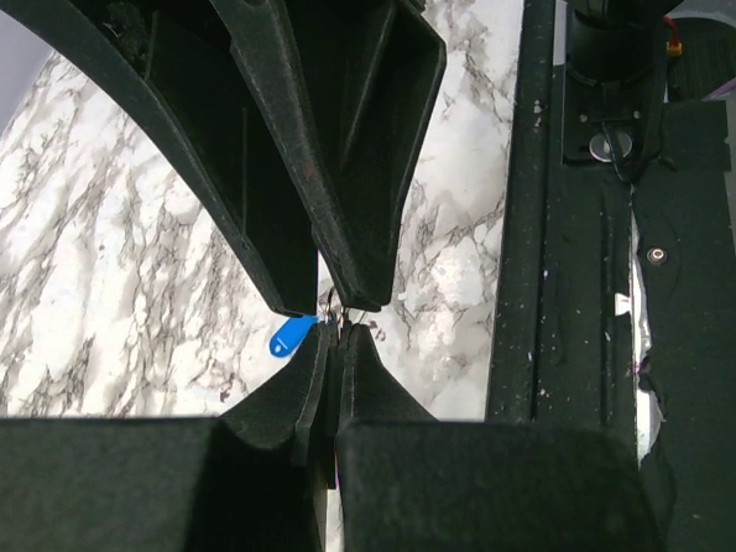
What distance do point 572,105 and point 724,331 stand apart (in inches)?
8.33

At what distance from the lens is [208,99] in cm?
13.8

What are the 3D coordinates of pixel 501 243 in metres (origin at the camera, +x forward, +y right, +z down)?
(0.384, 0.105, -0.026)

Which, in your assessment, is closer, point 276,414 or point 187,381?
point 276,414

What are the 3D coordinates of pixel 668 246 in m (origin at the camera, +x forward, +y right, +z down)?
(0.340, 0.211, -0.021)

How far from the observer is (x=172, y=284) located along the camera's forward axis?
46.7 cm

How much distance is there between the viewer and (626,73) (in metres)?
0.38

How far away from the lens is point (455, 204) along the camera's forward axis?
0.41 meters

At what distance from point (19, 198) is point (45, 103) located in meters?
0.17

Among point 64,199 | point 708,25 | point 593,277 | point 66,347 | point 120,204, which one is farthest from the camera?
point 64,199

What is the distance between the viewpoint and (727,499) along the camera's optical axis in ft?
0.90

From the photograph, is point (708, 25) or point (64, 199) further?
point (64, 199)

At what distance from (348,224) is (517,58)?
41.1 centimetres

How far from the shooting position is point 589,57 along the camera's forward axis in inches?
15.06

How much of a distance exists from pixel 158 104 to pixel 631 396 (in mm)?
315

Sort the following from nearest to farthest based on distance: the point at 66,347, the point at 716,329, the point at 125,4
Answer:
the point at 125,4 → the point at 716,329 → the point at 66,347

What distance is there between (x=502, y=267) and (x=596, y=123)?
0.469ft

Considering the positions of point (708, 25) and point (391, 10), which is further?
point (708, 25)

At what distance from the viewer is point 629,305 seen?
33.4cm

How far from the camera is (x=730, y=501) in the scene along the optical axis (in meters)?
0.27

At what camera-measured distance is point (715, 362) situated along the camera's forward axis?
0.30 meters

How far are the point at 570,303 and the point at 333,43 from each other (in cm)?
28.1

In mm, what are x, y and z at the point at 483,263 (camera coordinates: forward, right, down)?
(379, 90, -10)
